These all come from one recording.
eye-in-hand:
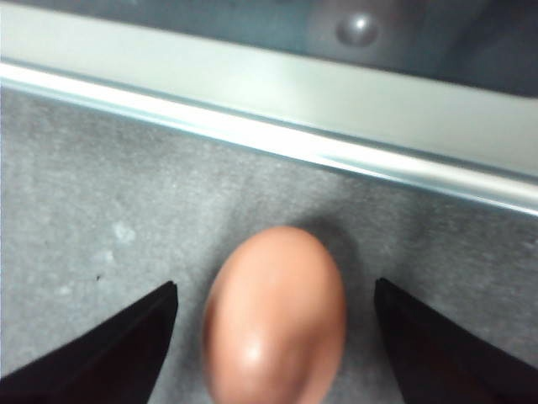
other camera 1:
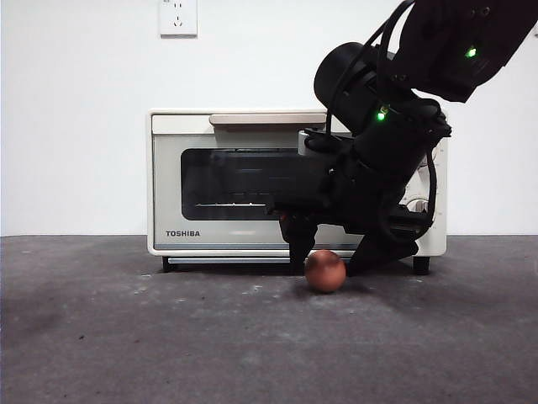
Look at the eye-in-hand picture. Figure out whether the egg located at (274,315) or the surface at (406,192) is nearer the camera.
The egg located at (274,315)
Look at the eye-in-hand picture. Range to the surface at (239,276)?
111 mm
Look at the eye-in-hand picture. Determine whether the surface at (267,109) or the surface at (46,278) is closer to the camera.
The surface at (267,109)
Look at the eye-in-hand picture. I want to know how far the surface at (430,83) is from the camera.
86 mm
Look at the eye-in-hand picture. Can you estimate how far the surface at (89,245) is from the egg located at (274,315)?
91 mm
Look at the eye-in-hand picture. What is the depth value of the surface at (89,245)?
154 mm
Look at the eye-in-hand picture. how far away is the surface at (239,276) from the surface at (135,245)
62 mm
